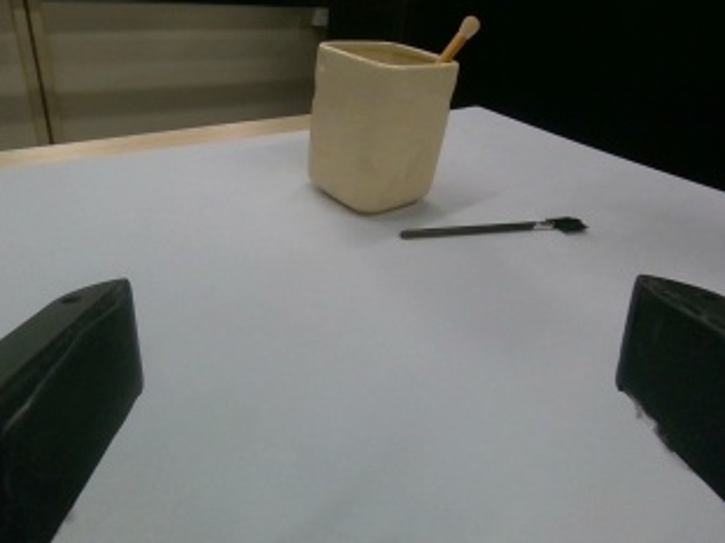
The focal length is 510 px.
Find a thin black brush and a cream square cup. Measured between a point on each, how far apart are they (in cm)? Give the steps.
Thin black brush: at (488, 229), depth ≈ 38.4 cm
Cream square cup: at (376, 124), depth ≈ 34.3 cm
Offset across the image ≈ 11.2 cm
Depth offset = 38.4 - 34.3 = 4.1 cm
Straight-line distance = √(offset across the image² + depth offset²) = √(11.2² + 4.1²) = 11.9 cm
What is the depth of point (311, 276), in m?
0.309
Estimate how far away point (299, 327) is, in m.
0.267
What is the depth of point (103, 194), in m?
0.368
